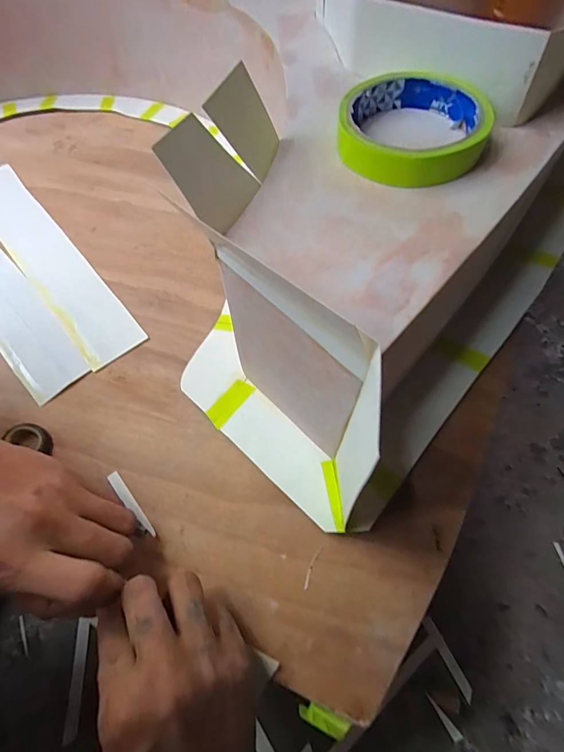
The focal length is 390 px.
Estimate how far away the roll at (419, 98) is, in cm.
23.4
